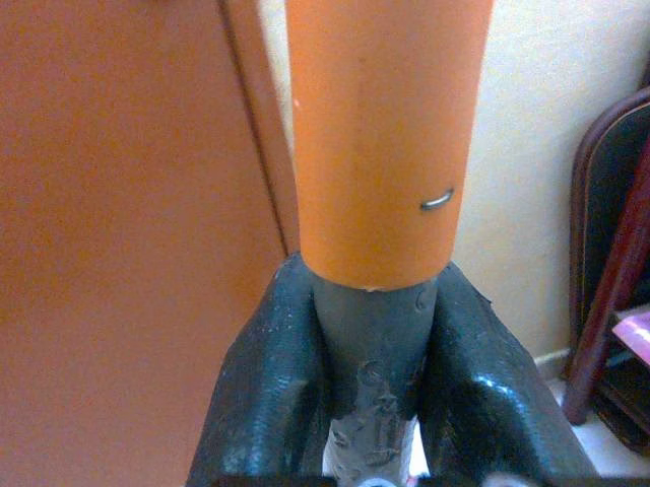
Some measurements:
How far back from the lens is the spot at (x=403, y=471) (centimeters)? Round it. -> 9 centimeters
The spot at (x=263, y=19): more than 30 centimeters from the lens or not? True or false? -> true
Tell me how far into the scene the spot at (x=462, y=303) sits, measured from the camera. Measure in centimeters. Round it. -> 7 centimeters
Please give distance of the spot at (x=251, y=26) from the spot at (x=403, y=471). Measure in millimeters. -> 470 millimeters
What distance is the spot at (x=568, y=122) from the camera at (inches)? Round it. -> 24 inches
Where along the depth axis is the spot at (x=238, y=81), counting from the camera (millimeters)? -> 478 millimeters
